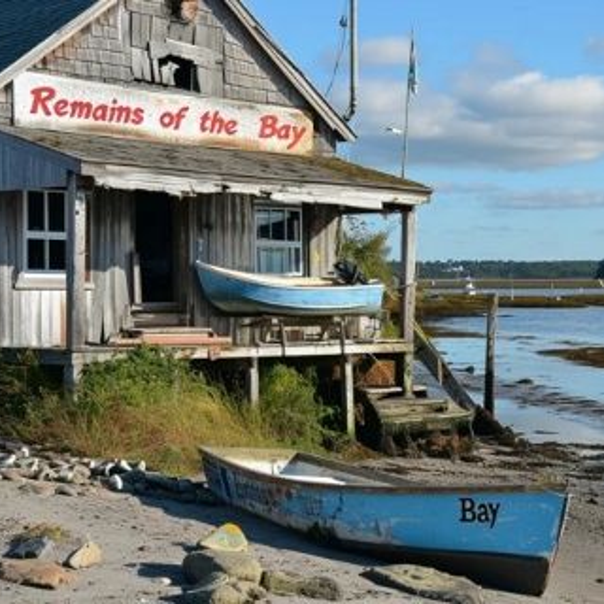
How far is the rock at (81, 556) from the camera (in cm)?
1022.7
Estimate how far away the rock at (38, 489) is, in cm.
1293.0
